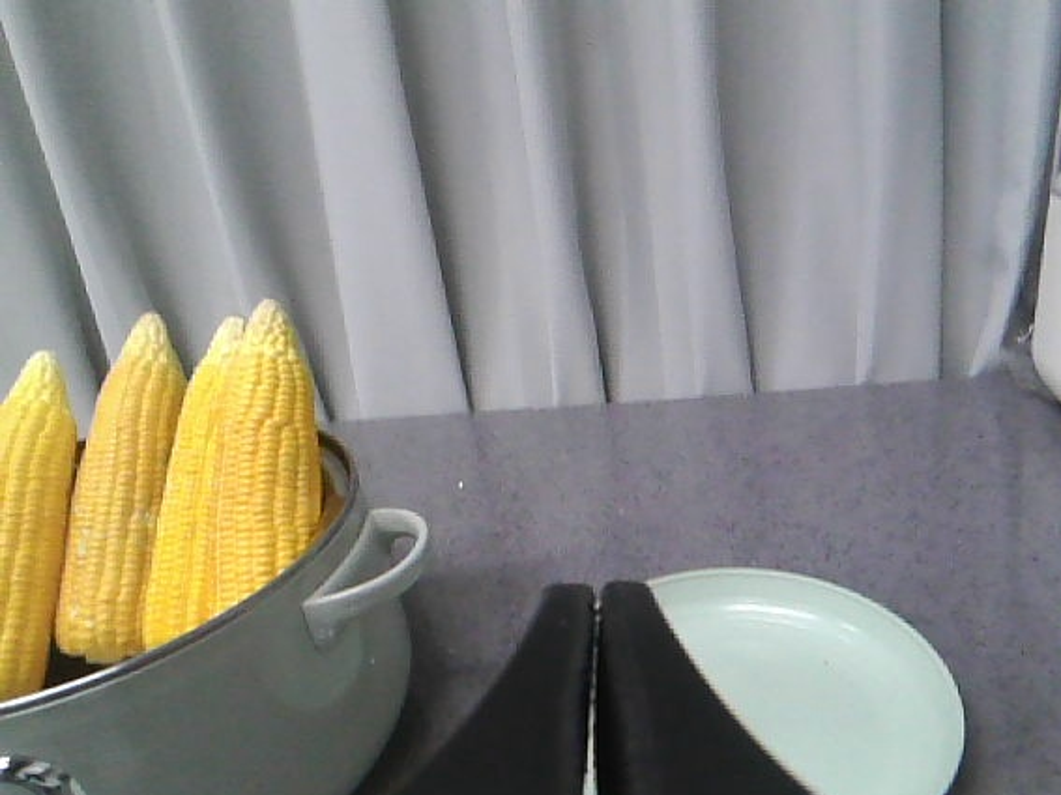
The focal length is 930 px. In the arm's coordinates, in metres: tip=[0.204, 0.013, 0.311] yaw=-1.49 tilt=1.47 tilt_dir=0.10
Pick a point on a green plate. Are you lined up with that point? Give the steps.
Green plate: at (824, 694)
Going straight down, the gripper lands: below the image
Offset right in the image ≈ 0.077 m
Offset up in the image ≈ 0.245 m
Image right, in the arm's axes = (cos(yaw), sin(yaw)) = (cos(-1.49), sin(-1.49)) = (0.081, -0.997)
Image up, in the arm's axes = (-sin(yaw), cos(yaw)) = (0.997, 0.081)
Move = offset right × image right + offset up × image up = 0.077 × (0.081, -0.997) + 0.245 × (0.997, 0.081) = (0.251, -0.057) m
New position = tip + move = (0.204, 0.013) + (0.251, -0.057) = (0.455, -0.044) m
Length of the move = √(0.251² + (-0.057)²) = 0.257 m
Lined up (within 0.02 m)? 0.257 ≥ 0.02, so no
